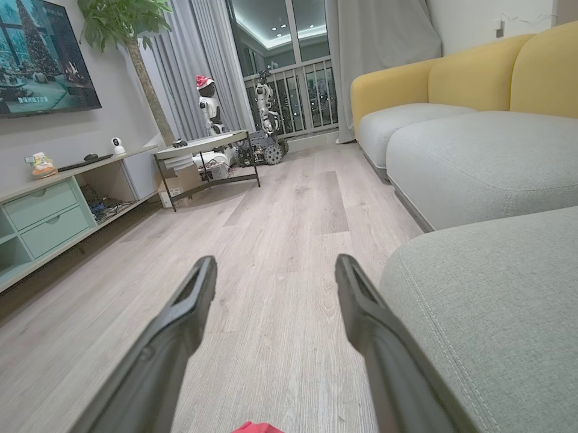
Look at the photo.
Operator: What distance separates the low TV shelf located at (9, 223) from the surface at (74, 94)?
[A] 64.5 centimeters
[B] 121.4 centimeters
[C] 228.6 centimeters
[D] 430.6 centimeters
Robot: B
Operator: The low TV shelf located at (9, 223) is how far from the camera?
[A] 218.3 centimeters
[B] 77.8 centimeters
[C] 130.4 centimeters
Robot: C
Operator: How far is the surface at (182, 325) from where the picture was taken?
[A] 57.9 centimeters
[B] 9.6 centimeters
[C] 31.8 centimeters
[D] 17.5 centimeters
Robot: B
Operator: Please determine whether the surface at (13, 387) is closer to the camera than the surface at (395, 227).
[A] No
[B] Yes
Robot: B
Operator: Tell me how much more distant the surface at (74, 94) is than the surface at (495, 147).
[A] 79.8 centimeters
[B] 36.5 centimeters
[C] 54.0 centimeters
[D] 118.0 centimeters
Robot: D
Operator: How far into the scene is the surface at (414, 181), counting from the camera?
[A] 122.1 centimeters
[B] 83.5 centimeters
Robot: A
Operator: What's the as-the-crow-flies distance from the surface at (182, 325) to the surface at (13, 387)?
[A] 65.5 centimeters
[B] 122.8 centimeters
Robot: B
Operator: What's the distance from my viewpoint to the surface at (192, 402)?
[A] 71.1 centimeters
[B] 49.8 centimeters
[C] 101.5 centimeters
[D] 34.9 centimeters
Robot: A
